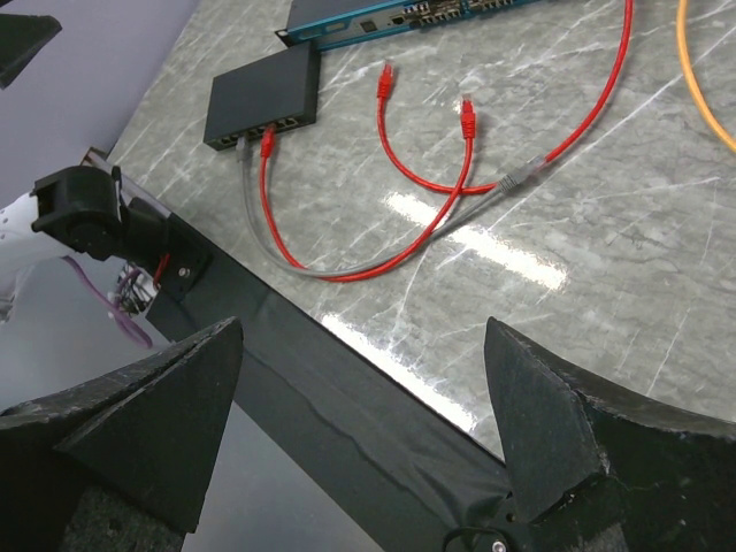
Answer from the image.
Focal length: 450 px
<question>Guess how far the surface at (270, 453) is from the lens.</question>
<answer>440mm</answer>
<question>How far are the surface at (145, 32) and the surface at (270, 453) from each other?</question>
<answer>696mm</answer>
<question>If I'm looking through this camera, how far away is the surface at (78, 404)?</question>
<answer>77mm</answer>
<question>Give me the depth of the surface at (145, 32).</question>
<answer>731mm</answer>
